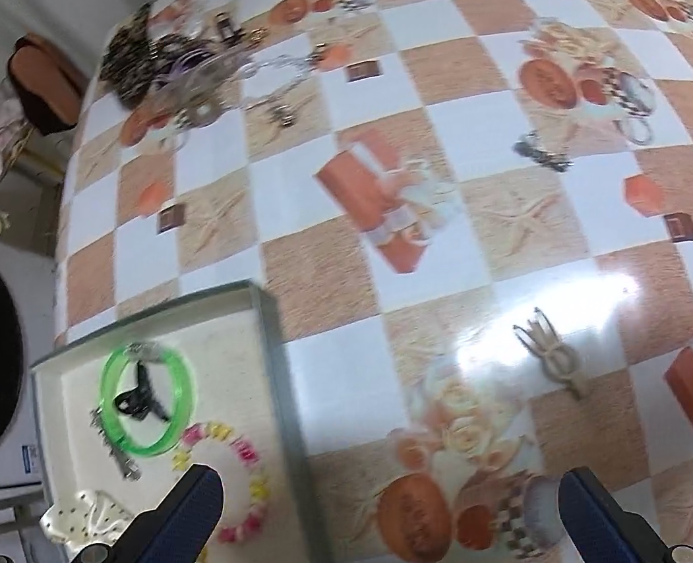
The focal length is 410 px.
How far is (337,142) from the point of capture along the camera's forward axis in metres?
0.27

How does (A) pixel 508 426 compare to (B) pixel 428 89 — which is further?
(B) pixel 428 89

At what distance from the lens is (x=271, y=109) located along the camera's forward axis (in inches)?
11.42

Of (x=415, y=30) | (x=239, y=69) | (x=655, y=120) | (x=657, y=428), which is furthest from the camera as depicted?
(x=239, y=69)

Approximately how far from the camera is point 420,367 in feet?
0.69

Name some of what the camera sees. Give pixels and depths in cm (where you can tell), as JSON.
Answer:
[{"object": "beige hair clip", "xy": [553, 356], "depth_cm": 19.5}, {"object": "white dotted scrunchie", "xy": [82, 518], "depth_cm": 19.3}, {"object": "green bangle", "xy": [182, 393]}, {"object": "white tray", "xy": [271, 363], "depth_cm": 20.3}, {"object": "pink-and-yellow beaded bracelet", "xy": [248, 475]}]

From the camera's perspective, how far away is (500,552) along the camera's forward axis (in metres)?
0.17

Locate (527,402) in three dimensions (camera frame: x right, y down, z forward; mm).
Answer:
(95, 62, 192)

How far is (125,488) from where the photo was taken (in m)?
0.23

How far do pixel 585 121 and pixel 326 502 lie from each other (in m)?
0.29

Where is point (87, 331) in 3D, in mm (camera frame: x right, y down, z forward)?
(-207, 30, 274)

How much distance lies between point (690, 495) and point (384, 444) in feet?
0.63

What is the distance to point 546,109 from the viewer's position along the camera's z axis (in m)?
0.24

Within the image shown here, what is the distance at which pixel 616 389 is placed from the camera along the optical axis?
180mm

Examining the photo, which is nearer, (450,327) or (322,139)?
(450,327)

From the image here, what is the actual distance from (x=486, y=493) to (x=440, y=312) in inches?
4.00

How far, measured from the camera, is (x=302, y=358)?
228 millimetres

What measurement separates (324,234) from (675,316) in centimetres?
21.9
